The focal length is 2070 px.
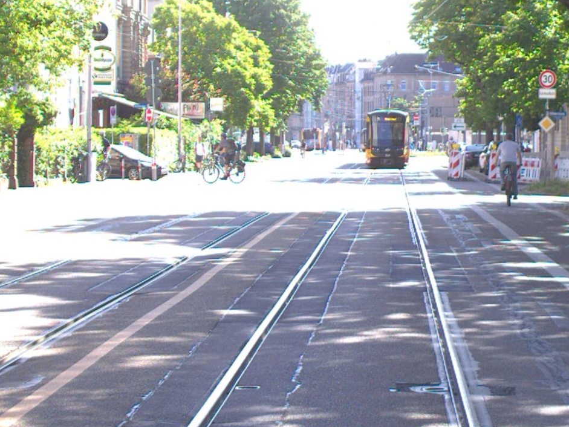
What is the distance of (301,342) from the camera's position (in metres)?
15.9

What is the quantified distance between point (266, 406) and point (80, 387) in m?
1.43

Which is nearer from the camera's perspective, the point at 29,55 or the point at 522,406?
the point at 522,406

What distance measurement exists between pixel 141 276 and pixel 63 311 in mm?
4752

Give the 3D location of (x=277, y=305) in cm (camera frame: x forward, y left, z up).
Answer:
(1953, 6, -85)

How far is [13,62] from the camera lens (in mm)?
50987

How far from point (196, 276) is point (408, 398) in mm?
11090

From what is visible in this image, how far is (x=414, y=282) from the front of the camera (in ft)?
74.4

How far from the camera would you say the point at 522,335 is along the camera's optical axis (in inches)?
655

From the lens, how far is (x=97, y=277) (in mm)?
23113

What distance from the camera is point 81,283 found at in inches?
872

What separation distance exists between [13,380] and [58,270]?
439 inches

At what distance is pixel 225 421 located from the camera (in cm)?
1172

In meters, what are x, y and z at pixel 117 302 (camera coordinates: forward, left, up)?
(19.58, 1.58, -0.83)

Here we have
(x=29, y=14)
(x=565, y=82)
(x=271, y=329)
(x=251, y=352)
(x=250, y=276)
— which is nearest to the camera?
(x=251, y=352)

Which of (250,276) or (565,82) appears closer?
(250,276)

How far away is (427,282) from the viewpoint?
74.4 ft

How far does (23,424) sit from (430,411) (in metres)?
2.36

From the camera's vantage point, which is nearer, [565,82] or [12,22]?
[12,22]

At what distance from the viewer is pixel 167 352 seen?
1520cm

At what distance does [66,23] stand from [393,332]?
38235mm

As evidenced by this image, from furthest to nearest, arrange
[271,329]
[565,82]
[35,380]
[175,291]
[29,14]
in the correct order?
[565,82]
[29,14]
[175,291]
[271,329]
[35,380]

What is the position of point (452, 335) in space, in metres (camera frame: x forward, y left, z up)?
(16.67, -1.35, -0.97)
